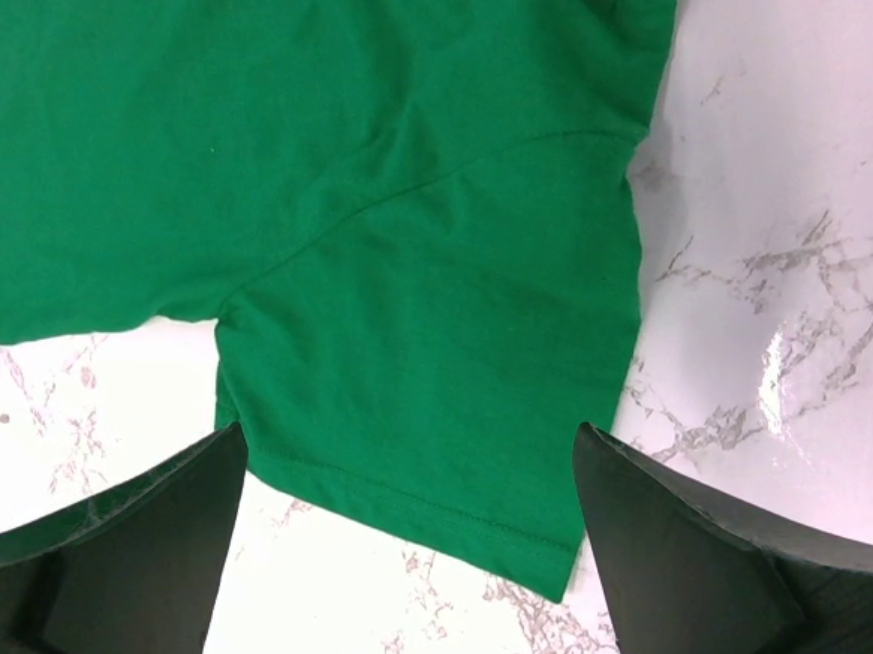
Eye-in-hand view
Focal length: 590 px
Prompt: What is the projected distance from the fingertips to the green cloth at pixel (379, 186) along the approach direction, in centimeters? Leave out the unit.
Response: 10.6

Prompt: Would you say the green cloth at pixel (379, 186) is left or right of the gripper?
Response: left

